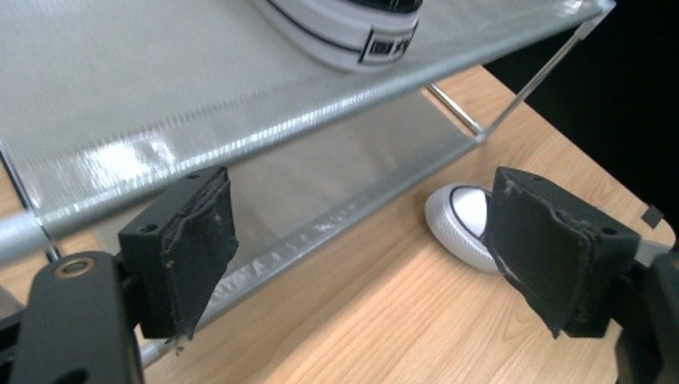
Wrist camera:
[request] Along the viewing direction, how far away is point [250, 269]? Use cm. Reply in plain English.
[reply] Seen from the camera, point [250, 269] lies at a depth of 29.1 cm.
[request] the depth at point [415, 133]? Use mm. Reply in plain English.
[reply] Along the camera's viewing axis, point [415, 133] is 447 mm out.
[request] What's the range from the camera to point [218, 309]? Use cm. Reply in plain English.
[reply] Point [218, 309] appears at a camera distance of 26.8 cm.
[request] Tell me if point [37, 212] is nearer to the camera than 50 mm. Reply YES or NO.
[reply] NO
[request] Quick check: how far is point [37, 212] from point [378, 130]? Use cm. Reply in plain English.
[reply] The estimated distance from point [378, 130] to point [37, 212] is 36.6 cm.
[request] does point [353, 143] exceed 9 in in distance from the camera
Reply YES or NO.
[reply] YES
